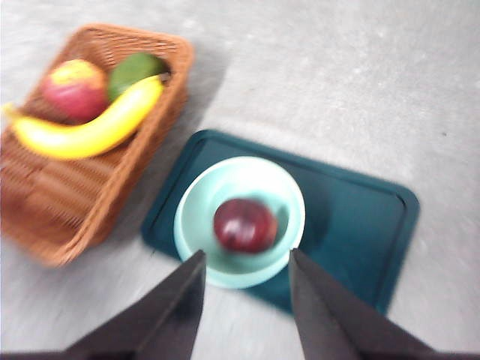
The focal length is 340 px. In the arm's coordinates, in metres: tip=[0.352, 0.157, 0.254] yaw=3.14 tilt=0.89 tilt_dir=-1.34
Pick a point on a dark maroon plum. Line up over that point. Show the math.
Dark maroon plum: at (245, 225)
Going straight down, the gripper lands at: (312, 321)
Offset right in the image ≈ -0.047 m
Offset up in the image ≈ 0.075 m
Image right, in the arm's axes = (cos(yaw), sin(yaw)) = (cos(3.14), sin(3.14)) = (-1.000, 0.002)
Image up, in the arm's axes = (-sin(yaw), cos(yaw)) = (-0.002, -1.000)
Move = offset right × image right + offset up × image up = -0.047 × (-1.000, 0.002) + 0.075 × (-0.002, -1.000) = (0.047, -0.075) m
Goal = tip + move = (0.352, 0.157) + (0.047, -0.075) = (0.399, 0.082) m
Distance to move = √(0.047² + (-0.075)²) = 0.089 m
Already lined up (within 0.02 m)? 0.089 ≥ 0.02, so no
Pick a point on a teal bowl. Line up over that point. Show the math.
Teal bowl: at (196, 209)
Going straight down, the gripper lands at: (312, 321)
Offset right in the image ≈ -0.101 m
Offset up in the image ≈ 0.101 m
Image right, in the arm's axes = (cos(yaw), sin(yaw)) = (cos(3.14), sin(3.14)) = (-1.000, 0.002)
Image up, in the arm's axes = (-sin(yaw), cos(yaw)) = (-0.002, -1.000)
Move = offset right × image right + offset up × image up = -0.101 × (-1.000, 0.002) + 0.101 × (-0.002, -1.000) = (0.101, -0.101) m
Goal = tip + move = (0.352, 0.157) + (0.101, -0.101) = (0.453, 0.056) m
Distance to move = √(0.101² + (-0.101)²) = 0.143 m
Already lined up (within 0.02 m)? 0.143 ≥ 0.02, so no
